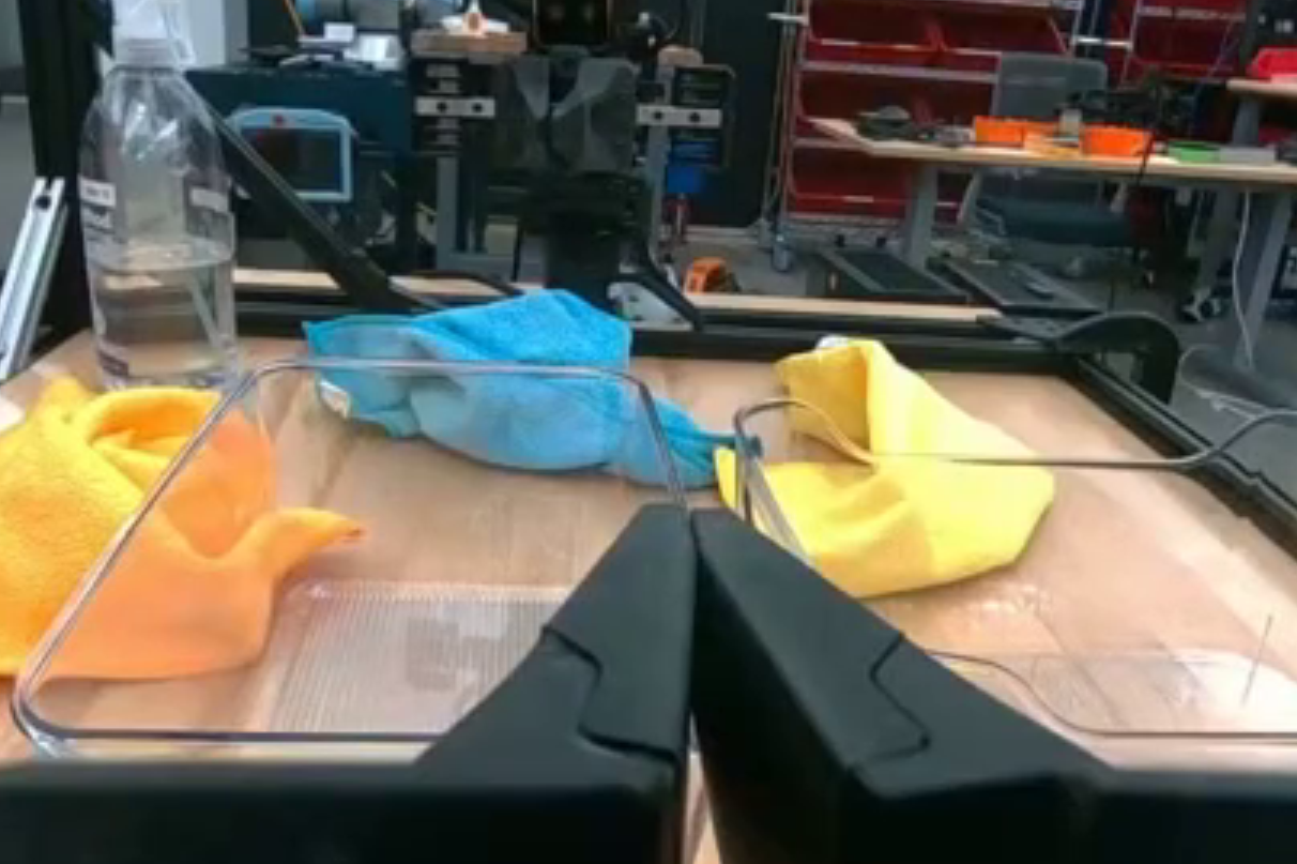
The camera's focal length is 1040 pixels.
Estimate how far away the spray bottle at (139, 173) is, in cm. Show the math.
True size ≈ 8.0 cm
Edge pixels: (78, 179), (225, 165)
Apparent size = √((225 - 78)² + (179 - 165)²) = 148 px
Distance from the camera = focal length · true size / apparent size = 1040 · 8.0 / 148 = 56.2 cm
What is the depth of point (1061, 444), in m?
0.638
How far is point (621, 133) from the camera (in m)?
0.569
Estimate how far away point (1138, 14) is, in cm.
402.7
